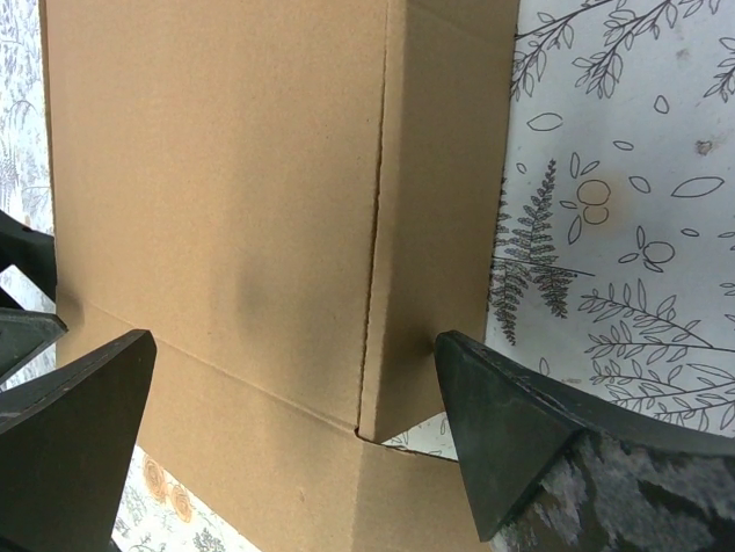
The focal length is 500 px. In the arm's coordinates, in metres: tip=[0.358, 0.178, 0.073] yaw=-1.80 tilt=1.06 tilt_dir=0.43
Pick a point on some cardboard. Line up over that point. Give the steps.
Cardboard: at (279, 126)
Where the gripper would land: (312, 338)
Offset right in the picture ~ -0.014 m
Offset up in the picture ~ 0.065 m
Picture right, in the arm's axes = (cos(yaw), sin(yaw)) = (cos(-1.80), sin(-1.80)) = (-0.227, -0.974)
Picture up, in the arm's axes = (-sin(yaw), cos(yaw)) = (0.974, -0.227)
Move = offset right * picture right + offset up * picture up = -0.014 * (-0.227, -0.974) + 0.065 * (0.974, -0.227) = (0.066, -0.001) m
Goal = tip + move = (0.358, 0.178) + (0.066, -0.001) = (0.424, 0.177) m
Distance to move = sqrt(0.066**2 + (-0.001)**2) = 0.066 m
Lined up already (within 0.02 m)? 0.066 >= 0.02, so no
